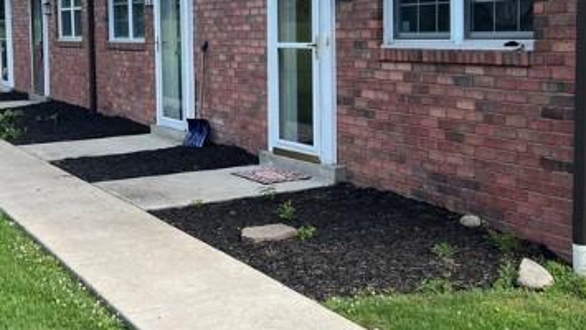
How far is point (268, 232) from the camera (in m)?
6.100
